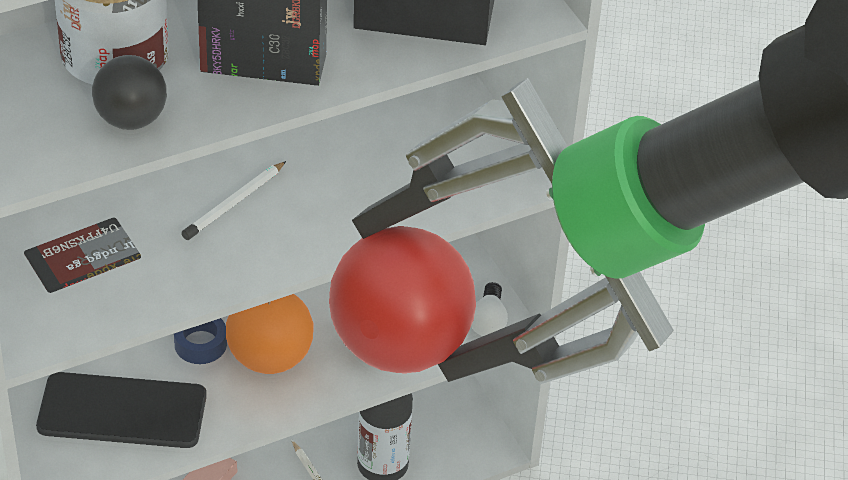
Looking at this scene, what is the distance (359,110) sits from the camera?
196.4 cm

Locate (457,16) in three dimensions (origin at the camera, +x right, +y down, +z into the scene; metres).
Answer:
(0.027, -0.179, 1.722)

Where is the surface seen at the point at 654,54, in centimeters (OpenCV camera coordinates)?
(28.1, -22.6, 263.2)

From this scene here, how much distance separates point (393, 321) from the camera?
0.863 meters

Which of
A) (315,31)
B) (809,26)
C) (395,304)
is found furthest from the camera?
(315,31)

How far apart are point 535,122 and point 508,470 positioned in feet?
4.528

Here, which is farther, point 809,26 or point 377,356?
point 377,356

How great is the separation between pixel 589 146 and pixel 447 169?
7.3 centimetres

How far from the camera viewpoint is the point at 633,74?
2605 millimetres

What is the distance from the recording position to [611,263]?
81.3cm

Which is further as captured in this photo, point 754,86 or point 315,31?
point 315,31

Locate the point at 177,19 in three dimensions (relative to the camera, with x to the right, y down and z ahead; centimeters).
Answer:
(-20.0, -17.9, 174.7)

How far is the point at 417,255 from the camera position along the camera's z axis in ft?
2.846

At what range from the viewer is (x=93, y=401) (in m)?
1.956

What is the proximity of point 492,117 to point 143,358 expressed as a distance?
122.0 cm

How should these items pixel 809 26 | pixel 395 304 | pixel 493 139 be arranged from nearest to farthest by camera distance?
pixel 809 26 < pixel 395 304 < pixel 493 139

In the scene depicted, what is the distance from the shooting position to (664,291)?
2.366 meters

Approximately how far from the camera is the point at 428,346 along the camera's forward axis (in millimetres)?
869

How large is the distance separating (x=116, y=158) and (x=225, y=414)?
0.399 meters

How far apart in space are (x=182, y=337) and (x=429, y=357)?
3.766ft

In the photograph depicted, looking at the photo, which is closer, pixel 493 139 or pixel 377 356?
pixel 377 356

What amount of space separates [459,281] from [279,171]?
1.046 m

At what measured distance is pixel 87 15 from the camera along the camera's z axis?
5.343ft
